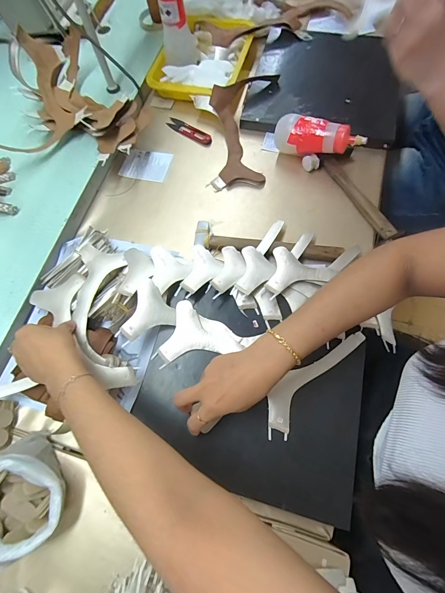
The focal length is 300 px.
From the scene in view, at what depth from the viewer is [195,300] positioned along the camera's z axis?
50.3 cm

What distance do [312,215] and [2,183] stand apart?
593mm

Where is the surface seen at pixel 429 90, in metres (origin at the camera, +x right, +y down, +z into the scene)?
(0.289, -0.288, 0.423)

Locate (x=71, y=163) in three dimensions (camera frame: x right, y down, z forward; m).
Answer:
(-0.291, -0.256, 0.585)

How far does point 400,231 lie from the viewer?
2.373 feet

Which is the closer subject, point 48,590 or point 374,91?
point 48,590

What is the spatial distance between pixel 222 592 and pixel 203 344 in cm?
28.7

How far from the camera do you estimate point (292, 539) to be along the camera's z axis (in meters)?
0.38

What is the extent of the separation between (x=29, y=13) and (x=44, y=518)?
996mm

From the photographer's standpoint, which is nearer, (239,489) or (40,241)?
(239,489)

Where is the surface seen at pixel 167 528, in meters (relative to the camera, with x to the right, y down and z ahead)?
(-0.041, 0.175, 0.228)

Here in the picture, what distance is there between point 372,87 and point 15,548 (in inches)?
40.13

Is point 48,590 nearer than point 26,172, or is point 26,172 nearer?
point 48,590

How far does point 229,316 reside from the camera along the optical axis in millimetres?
468

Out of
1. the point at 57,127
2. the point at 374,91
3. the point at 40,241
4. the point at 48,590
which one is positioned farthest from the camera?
the point at 374,91

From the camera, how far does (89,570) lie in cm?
37.9

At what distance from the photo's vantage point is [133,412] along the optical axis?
1.495 feet

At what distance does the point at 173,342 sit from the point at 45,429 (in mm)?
225

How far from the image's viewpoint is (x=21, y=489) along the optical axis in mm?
389

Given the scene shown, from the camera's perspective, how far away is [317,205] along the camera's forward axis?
560mm

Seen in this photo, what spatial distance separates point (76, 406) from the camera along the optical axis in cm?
30.8

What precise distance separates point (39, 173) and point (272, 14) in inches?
24.95

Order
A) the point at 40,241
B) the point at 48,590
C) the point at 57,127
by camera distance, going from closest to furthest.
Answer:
the point at 48,590
the point at 40,241
the point at 57,127
